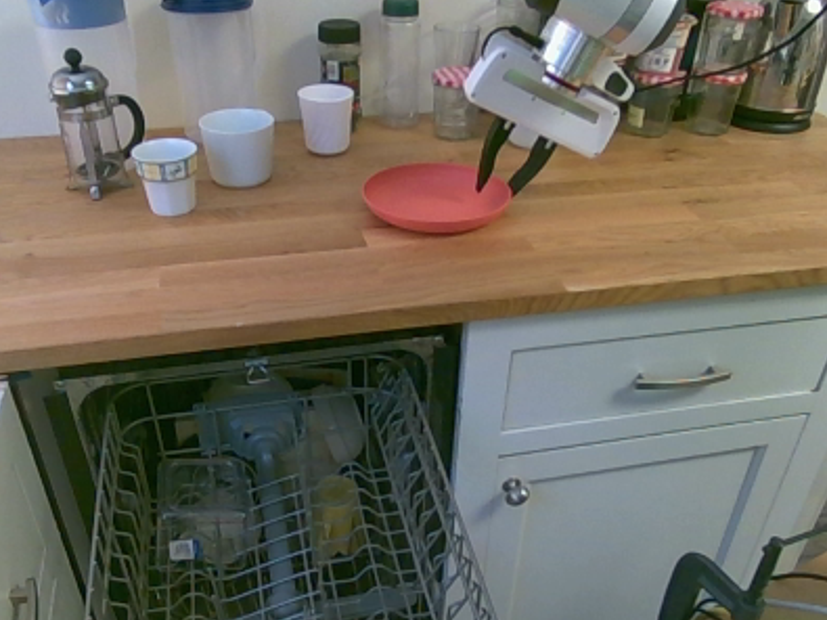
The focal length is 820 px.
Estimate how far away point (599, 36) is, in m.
0.881
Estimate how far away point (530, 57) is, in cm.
97.4
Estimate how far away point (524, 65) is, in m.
0.978
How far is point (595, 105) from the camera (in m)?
1.021
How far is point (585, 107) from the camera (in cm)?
102.1
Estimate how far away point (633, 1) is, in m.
0.838
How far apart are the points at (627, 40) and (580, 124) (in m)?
0.162
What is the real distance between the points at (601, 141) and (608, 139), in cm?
0.8
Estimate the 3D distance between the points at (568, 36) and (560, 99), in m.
0.079
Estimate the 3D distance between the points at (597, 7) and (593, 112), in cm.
19.2
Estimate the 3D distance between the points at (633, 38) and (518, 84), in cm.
15.8
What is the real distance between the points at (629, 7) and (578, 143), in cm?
21.7
